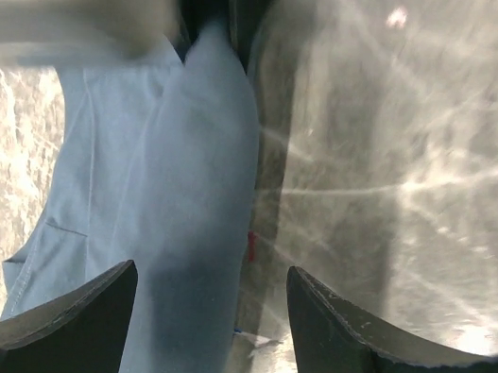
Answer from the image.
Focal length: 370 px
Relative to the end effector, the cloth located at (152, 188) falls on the left.
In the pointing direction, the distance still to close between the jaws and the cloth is 40 mm.
